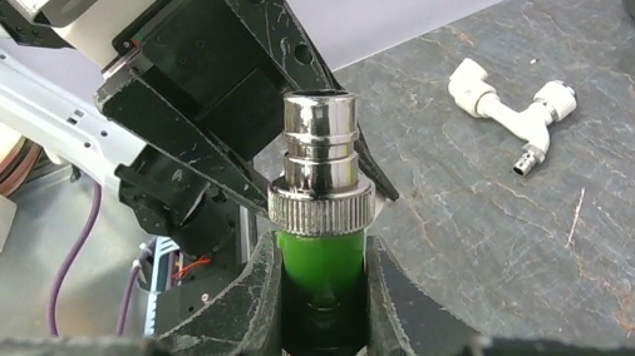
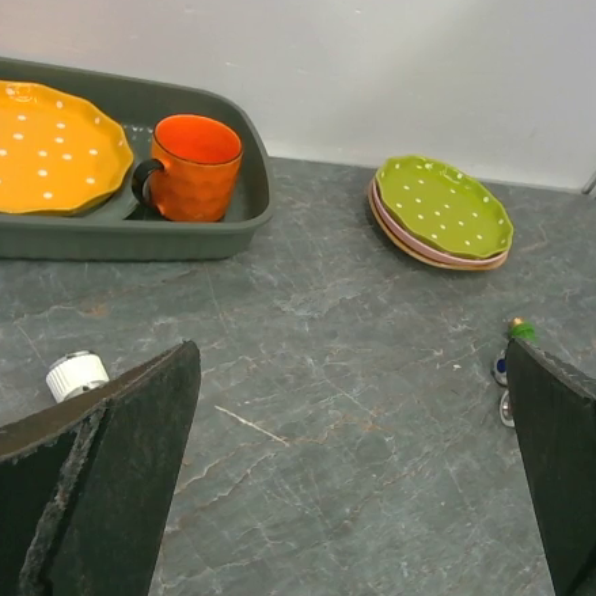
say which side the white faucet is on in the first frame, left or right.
Right.
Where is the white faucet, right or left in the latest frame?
Left.
